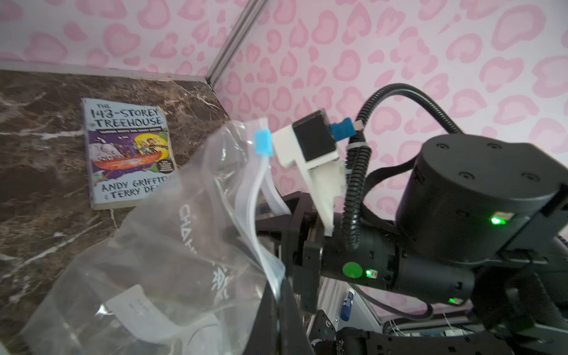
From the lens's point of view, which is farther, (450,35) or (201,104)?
(201,104)

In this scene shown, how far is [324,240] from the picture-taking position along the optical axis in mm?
166

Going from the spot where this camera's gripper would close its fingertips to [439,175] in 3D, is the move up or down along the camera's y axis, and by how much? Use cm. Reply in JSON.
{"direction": "up", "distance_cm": 5.2}

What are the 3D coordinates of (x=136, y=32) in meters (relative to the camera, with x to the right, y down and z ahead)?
(-0.308, -0.297, 0.437)

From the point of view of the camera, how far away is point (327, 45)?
0.535 meters

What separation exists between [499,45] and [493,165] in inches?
19.62

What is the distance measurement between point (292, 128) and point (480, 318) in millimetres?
188

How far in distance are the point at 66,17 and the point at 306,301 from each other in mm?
553

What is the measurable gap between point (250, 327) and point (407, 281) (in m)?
0.166

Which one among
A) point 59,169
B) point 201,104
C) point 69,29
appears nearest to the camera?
point 59,169

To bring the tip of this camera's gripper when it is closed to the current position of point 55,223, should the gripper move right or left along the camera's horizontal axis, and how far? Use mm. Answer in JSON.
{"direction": "left", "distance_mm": 305}

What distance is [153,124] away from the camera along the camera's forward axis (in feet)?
1.361

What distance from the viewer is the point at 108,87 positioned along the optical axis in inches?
16.47

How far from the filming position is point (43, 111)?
322mm

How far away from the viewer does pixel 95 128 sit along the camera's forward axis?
34.5 centimetres

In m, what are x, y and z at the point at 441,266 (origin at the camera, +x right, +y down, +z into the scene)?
(0.117, 0.059, 0.141)

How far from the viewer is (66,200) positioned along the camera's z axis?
292mm

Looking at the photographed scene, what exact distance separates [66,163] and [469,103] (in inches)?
31.03

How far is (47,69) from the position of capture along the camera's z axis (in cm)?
35.8

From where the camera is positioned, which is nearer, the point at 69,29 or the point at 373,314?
the point at 69,29

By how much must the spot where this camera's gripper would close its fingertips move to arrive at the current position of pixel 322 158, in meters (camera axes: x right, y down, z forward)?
(0.035, -0.064, 0.052)

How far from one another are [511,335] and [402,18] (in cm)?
55.8

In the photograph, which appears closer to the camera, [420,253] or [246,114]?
[420,253]

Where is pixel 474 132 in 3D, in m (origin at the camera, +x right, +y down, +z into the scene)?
(0.457, -0.096, 0.458)

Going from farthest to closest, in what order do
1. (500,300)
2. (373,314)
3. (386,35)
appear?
(373,314), (386,35), (500,300)

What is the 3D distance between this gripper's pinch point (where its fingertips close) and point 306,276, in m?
0.064

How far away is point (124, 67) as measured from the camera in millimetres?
480
